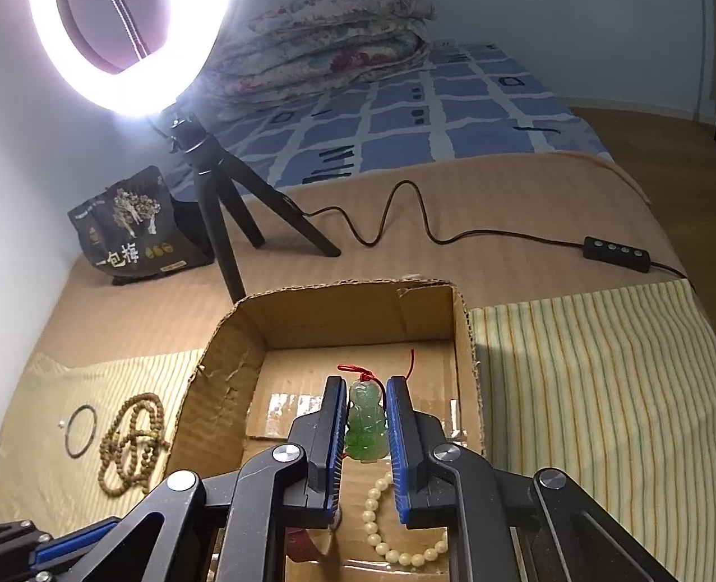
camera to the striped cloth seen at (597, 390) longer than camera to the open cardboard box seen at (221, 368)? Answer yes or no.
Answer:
No
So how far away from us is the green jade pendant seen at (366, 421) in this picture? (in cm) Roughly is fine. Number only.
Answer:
11
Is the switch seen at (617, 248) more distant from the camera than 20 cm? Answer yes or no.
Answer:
Yes
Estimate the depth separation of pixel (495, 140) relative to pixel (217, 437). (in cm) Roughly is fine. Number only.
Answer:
25
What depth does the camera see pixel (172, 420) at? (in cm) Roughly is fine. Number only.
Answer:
27
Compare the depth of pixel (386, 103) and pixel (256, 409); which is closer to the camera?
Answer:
pixel (256, 409)
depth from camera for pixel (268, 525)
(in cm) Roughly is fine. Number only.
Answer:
5
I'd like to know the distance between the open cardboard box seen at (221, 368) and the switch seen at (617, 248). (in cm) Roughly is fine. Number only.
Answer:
35
